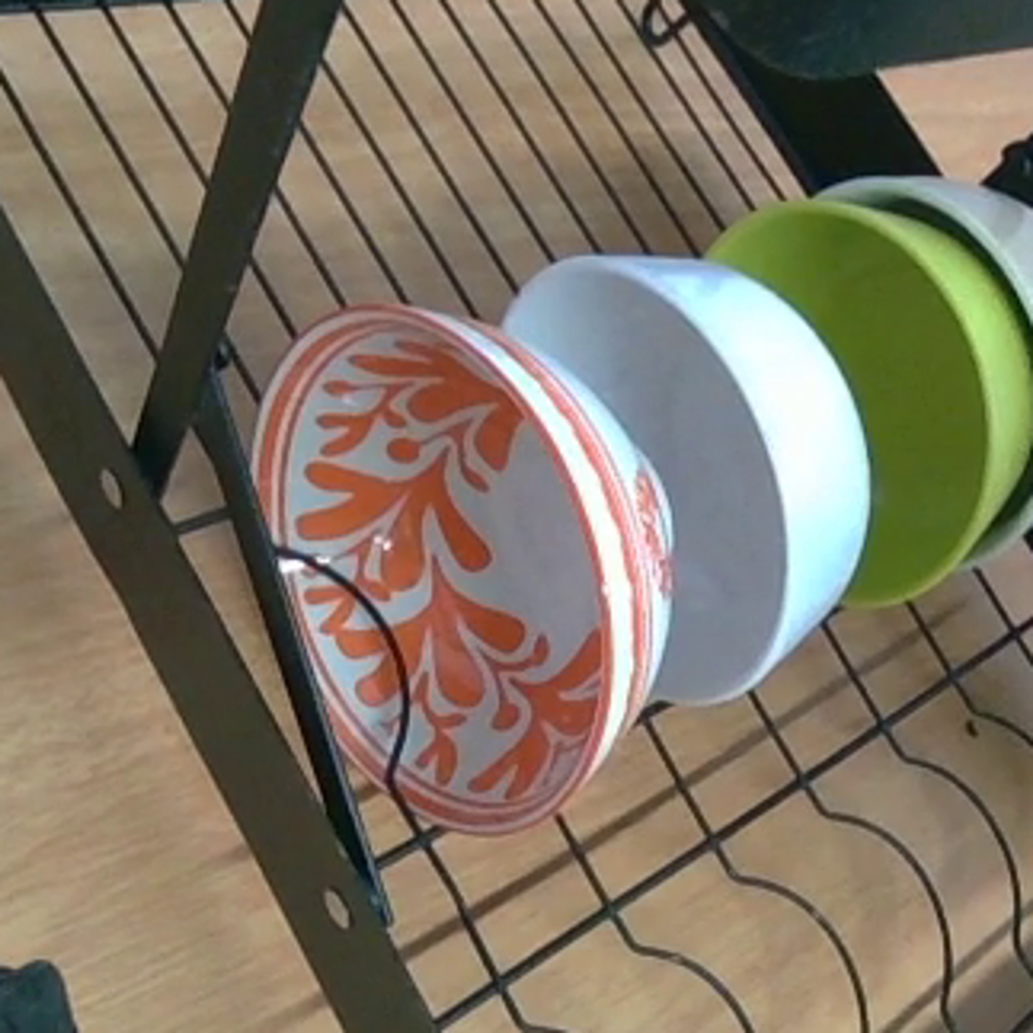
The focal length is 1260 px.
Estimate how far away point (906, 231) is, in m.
0.310
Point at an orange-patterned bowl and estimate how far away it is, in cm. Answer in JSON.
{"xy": [430, 458], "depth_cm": 30.5}
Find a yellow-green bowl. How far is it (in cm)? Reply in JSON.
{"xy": [922, 324], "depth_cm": 31.3}
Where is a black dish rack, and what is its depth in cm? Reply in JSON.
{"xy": [593, 52], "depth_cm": 45.6}
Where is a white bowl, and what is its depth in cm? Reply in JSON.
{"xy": [721, 385], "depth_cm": 26.5}
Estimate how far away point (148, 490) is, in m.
0.238
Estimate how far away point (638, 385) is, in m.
0.286
